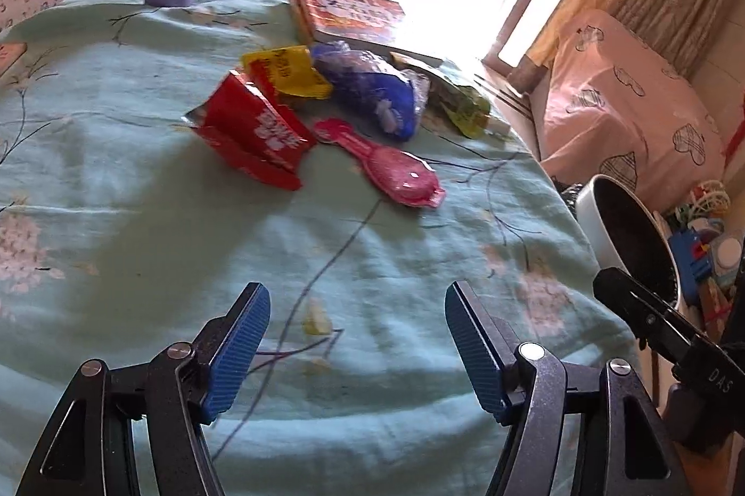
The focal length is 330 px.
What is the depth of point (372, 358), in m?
0.148
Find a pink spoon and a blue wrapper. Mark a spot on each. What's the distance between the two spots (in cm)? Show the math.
Pink spoon: at (398, 173), depth: about 22.0 cm
Blue wrapper: at (368, 87), depth: about 23.9 cm
Gap in the image plane: about 7.0 cm
Depth gap = 23.9 - 22.0 = 1.9 cm
Straight-line distance = sqrt(gap in the image plane^2 + depth gap^2) = sqrt(7.0^2 + 1.9^2) = 7.3 cm
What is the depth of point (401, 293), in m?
0.178
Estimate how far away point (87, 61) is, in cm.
21.1
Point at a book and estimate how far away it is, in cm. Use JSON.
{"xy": [371, 24], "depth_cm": 34.8}
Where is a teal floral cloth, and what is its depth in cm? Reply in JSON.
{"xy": [99, 233], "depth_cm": 13.9}
